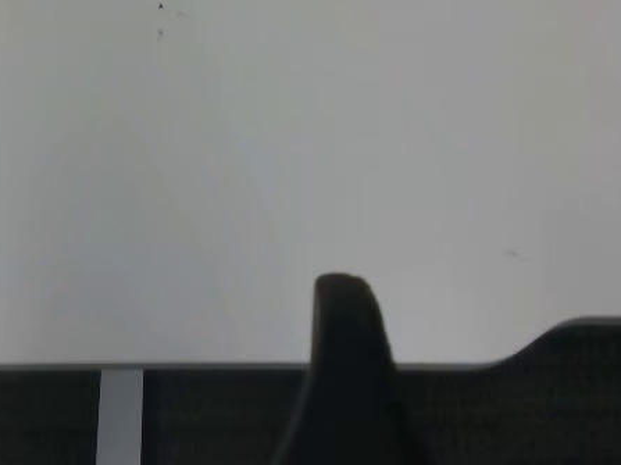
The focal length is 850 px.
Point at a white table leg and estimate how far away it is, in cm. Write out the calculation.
Position in the image: (120, 429)
Edge pixels: (99, 416), (142, 418)
Apparent size = √((142 - 99)² + (418 - 416)²) = 43 px
Physical size ≈ 6.2 cm
Distance = focal length × physical size / apparent size = 850 × 6.2 / 43 = 122.6 cm
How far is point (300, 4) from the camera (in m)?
0.59
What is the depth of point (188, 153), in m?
0.55
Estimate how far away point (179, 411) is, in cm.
123.8
